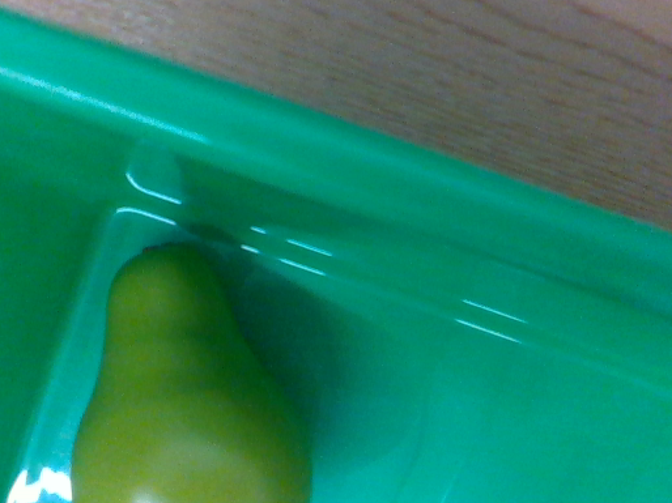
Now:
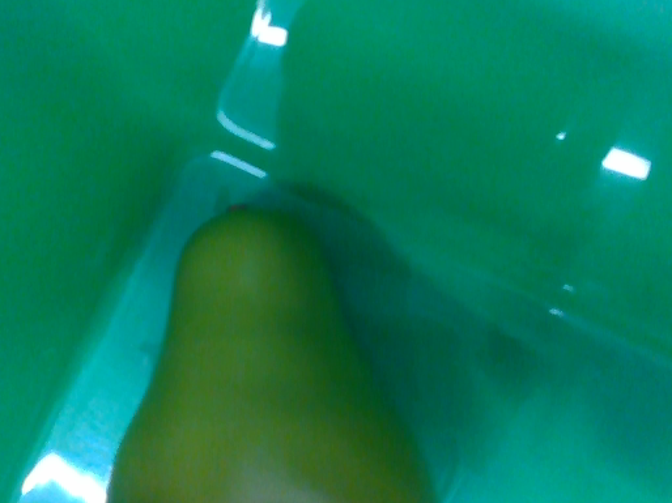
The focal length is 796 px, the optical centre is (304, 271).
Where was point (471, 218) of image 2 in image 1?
[331, 237]
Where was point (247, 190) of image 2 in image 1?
[160, 233]
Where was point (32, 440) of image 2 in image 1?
[15, 452]
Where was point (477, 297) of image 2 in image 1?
[348, 296]
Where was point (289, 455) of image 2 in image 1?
[193, 424]
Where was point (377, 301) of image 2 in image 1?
[272, 308]
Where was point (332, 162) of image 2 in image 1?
[220, 206]
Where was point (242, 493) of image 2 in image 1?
[161, 455]
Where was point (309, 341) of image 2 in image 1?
[207, 343]
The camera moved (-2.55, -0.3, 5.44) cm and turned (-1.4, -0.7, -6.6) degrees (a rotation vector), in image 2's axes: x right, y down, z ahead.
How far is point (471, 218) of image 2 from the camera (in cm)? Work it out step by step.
In image 1: (331, 237)
Lens distortion: small
Without the rotation = (331, 237) rotated by (1.4, 0.7, 6.6) degrees = (346, 221)
Parallax in x = 346 - 471 = -125 px
Pixels from centre = 346 - 304 = 42 px
Depth = (focal length × move right - pixels from centre × move ahead) / parallax = (796 × (-2.55) - 42 × 5.44) / (-125) = (-2029.8 - 228.48) / (-125) = -2258.28 / (-125) = 18.1 cm
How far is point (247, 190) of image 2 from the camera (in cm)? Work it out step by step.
In image 1: (160, 233)
Lens distortion: small
Without the rotation = (160, 233) rotated by (1.4, 0.7, 6.6) degrees = (176, 198)
Parallax in x = 176 - 247 = -71 px
Pixels from centre = 176 - 304 = -128 px
Depth = (focal length × move right - pixels from centre × move ahead) / parallax = (796 × (-2.55) - (-128) × 5.44) / (-71) = (-2029.8 - (-696.32)) / (-71) = -1333.48 / (-71) = 18.8 cm
